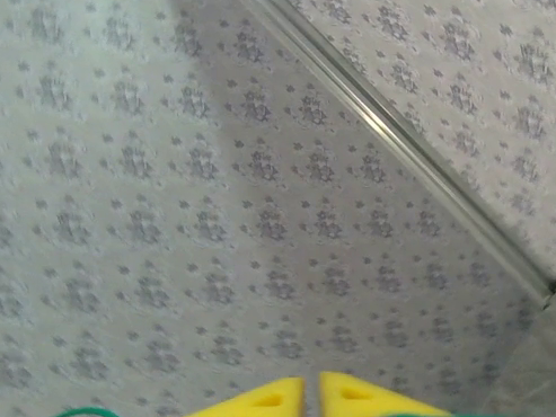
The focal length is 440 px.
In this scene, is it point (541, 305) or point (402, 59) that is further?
point (541, 305)

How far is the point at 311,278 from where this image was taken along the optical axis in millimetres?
648

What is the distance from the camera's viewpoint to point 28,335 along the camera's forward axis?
555mm

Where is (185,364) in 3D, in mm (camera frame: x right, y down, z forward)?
(-125, 212, 595)

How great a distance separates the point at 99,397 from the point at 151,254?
0.193 meters

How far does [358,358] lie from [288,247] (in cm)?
20.3

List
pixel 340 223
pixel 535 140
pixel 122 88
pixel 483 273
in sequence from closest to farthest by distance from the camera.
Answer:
pixel 535 140 → pixel 122 88 → pixel 340 223 → pixel 483 273

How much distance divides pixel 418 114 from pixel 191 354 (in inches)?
18.46

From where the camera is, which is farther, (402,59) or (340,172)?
(340,172)

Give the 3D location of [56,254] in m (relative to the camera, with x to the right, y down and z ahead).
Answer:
(-0.279, 0.059, 0.572)

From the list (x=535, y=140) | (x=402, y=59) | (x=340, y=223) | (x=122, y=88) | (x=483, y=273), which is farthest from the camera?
(x=483, y=273)

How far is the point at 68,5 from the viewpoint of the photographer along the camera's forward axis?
60.5cm

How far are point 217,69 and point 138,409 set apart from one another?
0.477 meters

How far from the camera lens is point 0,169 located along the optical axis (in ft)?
1.861

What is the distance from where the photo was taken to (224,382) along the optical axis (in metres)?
0.605

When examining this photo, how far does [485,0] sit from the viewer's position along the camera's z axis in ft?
1.400

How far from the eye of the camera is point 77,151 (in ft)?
1.935

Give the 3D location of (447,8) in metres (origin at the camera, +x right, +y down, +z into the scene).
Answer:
(0.180, -0.213, 0.464)

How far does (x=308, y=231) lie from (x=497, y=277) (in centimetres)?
35.1

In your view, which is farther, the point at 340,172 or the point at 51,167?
the point at 340,172

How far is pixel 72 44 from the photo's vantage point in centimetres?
60.1

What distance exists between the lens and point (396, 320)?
67.5cm

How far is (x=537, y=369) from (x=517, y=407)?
0.065m
